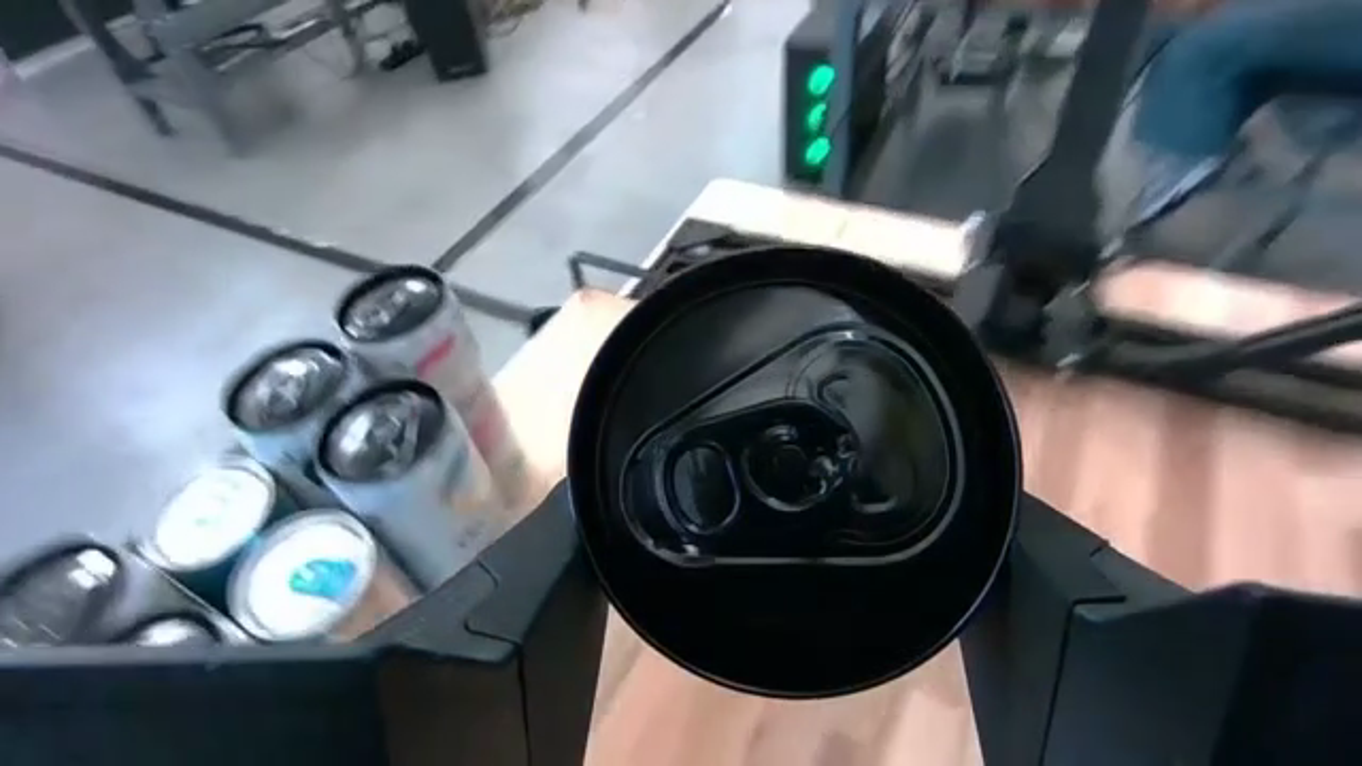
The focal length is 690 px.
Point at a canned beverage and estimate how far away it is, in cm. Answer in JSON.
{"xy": [399, 464], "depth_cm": 26.5}
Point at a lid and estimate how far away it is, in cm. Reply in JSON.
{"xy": [796, 464], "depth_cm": 8.7}
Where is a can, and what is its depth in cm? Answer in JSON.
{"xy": [294, 381], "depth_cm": 30.0}
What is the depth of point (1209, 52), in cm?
164.1
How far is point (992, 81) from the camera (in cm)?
247.8
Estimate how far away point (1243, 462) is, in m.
0.571
